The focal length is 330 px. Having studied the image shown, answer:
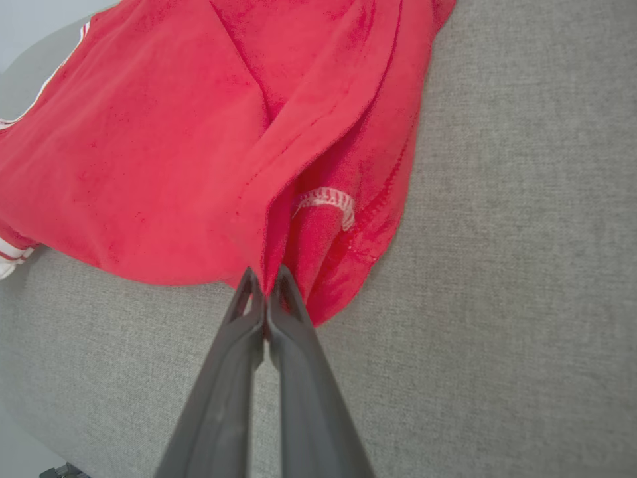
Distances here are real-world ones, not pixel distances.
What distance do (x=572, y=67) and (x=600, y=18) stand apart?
0.029 m

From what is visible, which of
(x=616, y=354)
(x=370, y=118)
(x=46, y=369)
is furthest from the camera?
(x=46, y=369)

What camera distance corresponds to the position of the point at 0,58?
0.693 metres

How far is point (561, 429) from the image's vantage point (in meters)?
0.108

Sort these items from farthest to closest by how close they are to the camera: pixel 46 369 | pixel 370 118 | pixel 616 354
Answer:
pixel 46 369, pixel 370 118, pixel 616 354

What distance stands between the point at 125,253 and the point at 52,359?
92 mm

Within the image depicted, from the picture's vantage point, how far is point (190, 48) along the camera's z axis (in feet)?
0.638

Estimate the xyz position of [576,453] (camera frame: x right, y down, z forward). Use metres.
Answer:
(0.079, 0.066, 0.106)

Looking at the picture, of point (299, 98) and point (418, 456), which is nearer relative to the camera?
point (418, 456)

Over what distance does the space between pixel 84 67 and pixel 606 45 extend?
321 mm

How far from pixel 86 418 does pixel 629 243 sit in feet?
0.850

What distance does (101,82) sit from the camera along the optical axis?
0.217m

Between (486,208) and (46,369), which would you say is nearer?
(486,208)

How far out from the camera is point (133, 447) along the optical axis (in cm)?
15.5

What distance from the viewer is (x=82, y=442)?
16.6 centimetres

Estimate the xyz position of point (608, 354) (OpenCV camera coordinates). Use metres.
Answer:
(0.090, 0.036, 0.109)

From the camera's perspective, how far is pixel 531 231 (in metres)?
0.124

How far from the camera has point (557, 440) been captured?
0.354ft

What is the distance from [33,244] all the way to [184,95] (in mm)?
149

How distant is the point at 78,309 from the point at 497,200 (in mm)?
229

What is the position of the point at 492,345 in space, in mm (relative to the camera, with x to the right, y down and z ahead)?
(59, 36, 119)

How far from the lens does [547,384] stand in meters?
0.112

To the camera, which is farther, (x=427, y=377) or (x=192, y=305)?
(x=192, y=305)
